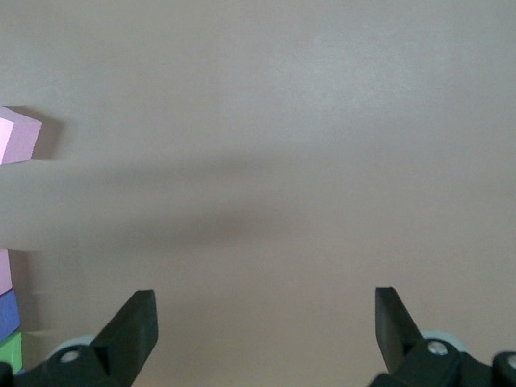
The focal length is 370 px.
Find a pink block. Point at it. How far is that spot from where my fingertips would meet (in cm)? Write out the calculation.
Where the fingertips would meet: pixel (267, 293), depth ≈ 16.4 cm
Pink block: pixel (11, 132), depth ≈ 48.8 cm
Forward = object depth - fingertip depth = 48.8 - 16.4 = 32.4 cm
Right of the fingertips ≈ -36.0 cm
Down from the fingertips ≈ -9.3 cm
Distance = sqrt(forward^2 + right^2 + down^2) = sqrt(32.4^2 + (-36.0)^2 + (-9.3)^2) = 49.3 cm
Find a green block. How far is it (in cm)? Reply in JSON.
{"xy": [8, 352], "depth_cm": 55.4}
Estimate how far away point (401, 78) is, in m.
0.55
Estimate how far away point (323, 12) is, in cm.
54.0
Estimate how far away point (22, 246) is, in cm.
56.4
